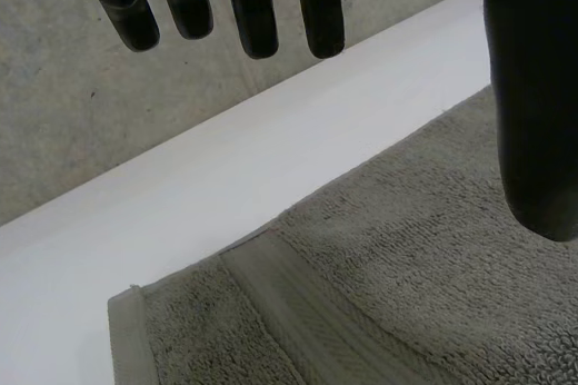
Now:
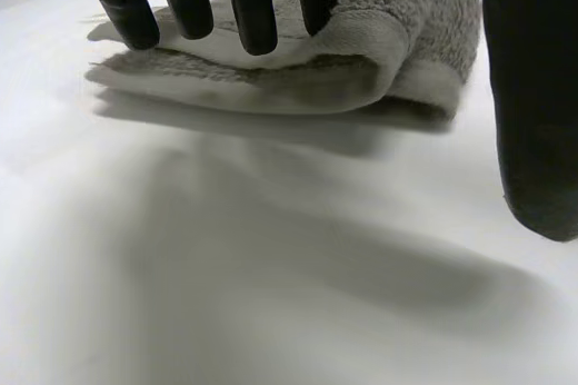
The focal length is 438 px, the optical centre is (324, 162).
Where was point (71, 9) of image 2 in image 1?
[390, 76]
